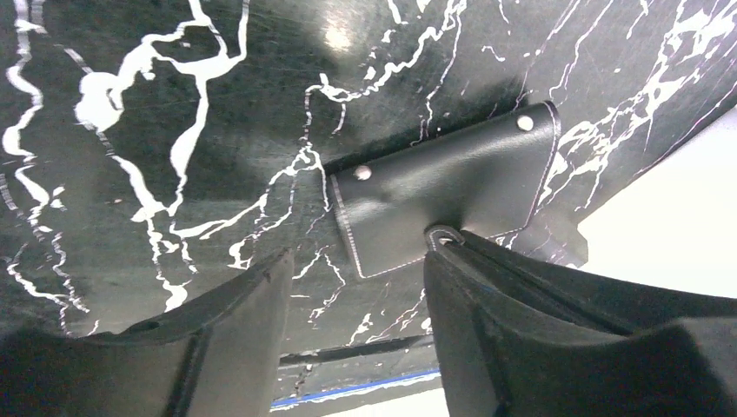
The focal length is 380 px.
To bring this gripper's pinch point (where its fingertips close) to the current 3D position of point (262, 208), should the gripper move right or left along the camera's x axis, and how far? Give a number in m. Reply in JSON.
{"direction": "left", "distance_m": 0.042}

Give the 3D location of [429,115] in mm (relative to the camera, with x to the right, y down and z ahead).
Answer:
(29, -42, 161)

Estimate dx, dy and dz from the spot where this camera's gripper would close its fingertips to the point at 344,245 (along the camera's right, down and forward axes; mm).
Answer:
(-7, 0, 56)

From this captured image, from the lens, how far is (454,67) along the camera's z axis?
148 millimetres

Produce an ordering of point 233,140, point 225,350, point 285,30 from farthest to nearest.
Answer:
point 233,140 > point 285,30 > point 225,350

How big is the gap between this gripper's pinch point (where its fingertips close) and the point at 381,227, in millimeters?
39

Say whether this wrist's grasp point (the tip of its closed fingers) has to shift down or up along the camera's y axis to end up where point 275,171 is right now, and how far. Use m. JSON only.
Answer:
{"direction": "up", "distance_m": 0.034}

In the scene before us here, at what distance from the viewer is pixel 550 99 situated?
0.18m

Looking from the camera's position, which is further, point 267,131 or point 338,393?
point 338,393

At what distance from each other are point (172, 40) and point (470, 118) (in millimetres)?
121

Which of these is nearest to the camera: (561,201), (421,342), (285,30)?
(285,30)

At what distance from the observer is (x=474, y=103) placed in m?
0.17

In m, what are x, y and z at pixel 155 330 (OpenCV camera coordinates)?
(-0.039, 0.022, 0.070)

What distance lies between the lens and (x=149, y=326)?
7.6 centimetres

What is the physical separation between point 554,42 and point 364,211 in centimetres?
10.8

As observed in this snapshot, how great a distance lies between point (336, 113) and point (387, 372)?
308mm

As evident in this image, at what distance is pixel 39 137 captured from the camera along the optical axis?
0.12m

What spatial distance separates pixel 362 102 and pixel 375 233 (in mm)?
67

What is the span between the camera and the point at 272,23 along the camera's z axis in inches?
4.53

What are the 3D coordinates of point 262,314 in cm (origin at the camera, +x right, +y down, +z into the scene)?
(-2.8, 2.9, 10.6)

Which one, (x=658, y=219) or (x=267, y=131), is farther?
(x=658, y=219)

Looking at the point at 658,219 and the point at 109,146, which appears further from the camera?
the point at 658,219

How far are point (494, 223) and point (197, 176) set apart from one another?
15.3 centimetres

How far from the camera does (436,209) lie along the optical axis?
0.19 metres

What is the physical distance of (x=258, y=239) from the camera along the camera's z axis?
180mm

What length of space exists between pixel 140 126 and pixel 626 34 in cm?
20.2

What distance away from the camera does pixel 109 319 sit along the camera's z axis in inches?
7.29
